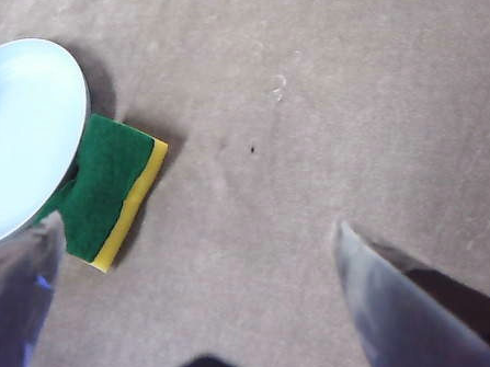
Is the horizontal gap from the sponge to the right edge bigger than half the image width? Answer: Yes
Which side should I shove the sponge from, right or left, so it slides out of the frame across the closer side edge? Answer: Right
